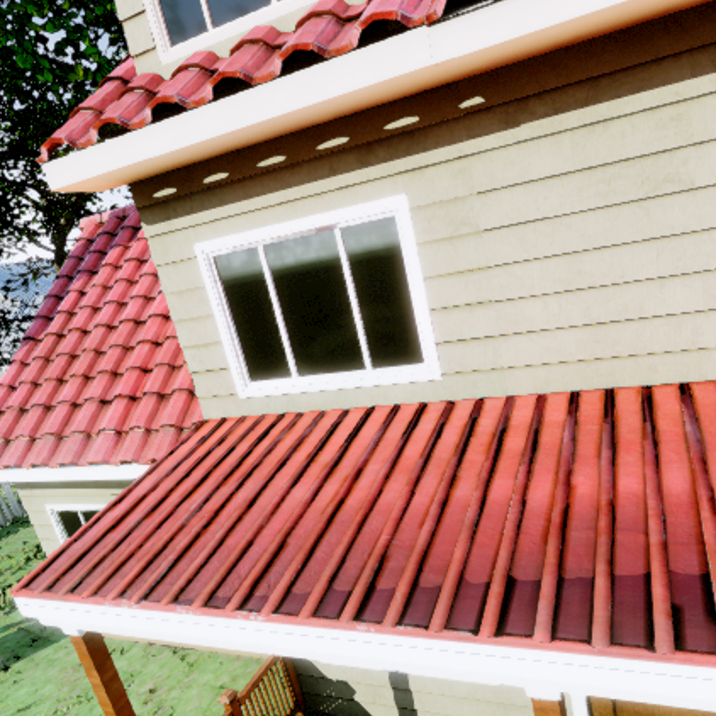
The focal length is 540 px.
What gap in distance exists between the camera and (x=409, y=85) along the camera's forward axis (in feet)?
11.6

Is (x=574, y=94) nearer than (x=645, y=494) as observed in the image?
No

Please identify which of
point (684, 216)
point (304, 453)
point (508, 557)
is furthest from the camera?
point (304, 453)

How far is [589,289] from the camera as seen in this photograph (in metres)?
3.54

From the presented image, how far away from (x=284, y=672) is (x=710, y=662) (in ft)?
16.5

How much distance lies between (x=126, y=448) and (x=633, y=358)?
18.8 ft

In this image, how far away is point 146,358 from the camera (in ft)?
25.0

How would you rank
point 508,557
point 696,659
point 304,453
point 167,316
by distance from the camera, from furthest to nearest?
1. point 167,316
2. point 304,453
3. point 508,557
4. point 696,659

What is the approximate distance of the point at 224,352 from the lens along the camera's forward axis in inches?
201

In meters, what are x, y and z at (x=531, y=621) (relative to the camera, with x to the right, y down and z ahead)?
(0.76, 1.15, 2.22)

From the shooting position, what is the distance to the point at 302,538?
3.29 meters

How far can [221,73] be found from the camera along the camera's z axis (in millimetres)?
3732

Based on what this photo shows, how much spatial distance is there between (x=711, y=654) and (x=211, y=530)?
2958 millimetres

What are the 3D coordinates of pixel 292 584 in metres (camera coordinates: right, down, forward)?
(-0.34, 1.24, 2.96)

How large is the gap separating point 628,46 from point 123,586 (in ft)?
14.4

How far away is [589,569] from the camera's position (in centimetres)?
235

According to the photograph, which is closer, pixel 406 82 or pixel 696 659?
pixel 696 659

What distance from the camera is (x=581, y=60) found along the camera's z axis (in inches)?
128

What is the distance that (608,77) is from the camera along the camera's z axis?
320 cm

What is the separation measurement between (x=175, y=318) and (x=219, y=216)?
3.59 feet

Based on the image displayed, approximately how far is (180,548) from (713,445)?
329cm

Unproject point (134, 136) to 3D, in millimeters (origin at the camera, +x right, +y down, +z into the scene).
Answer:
(-1574, -1579, 4275)

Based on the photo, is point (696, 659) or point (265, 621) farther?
point (265, 621)
